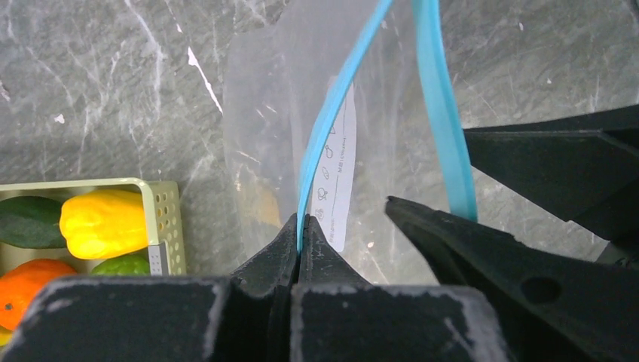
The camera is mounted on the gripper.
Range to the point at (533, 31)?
0.351 m
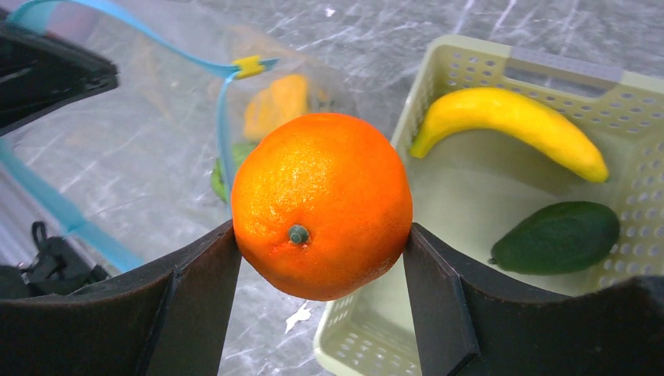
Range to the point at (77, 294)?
0.070 m
